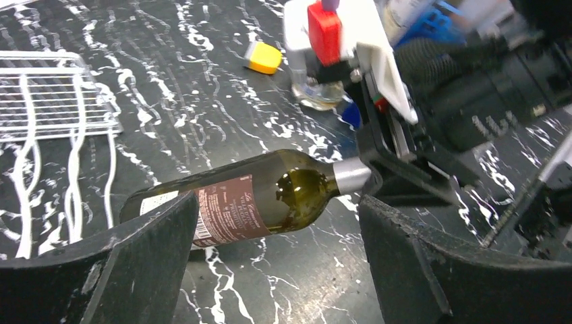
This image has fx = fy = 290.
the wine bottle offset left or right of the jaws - left by 1.0 centimeters
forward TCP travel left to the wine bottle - 4.8 centimeters
